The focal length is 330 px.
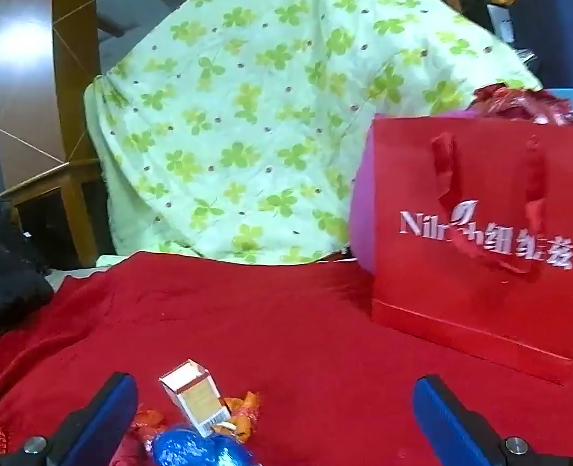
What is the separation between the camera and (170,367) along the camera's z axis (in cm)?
50.5

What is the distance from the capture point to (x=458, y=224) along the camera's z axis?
0.401 m

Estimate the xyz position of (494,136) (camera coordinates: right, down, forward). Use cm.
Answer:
(25.0, -12.5, 33.2)

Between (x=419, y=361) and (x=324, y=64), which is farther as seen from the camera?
(x=324, y=64)

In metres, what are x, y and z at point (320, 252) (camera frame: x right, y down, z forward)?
(0.103, 0.058, 0.994)

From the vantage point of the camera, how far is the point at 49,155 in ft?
3.147

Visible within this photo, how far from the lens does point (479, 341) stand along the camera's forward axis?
0.395m

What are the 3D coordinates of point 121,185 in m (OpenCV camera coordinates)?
(-0.622, -0.196, 1.150)

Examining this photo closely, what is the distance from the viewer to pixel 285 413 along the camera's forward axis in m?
0.367

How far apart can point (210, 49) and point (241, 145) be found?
1.309ft

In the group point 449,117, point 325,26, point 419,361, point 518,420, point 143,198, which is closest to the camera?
point 518,420

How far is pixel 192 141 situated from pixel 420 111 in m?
0.760

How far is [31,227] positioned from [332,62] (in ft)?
3.998

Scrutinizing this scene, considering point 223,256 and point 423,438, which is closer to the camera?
point 423,438

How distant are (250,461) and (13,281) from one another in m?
0.714

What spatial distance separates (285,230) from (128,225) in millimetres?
625

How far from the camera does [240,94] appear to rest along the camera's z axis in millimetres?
1089

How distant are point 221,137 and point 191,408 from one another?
956mm

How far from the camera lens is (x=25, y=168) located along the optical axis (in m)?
0.968

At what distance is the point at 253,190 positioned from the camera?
110.6 centimetres

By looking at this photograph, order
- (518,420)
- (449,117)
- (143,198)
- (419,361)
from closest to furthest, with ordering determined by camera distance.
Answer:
(518,420) < (449,117) < (419,361) < (143,198)

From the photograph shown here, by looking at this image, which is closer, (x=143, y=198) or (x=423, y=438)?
(x=423, y=438)

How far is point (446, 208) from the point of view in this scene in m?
0.409
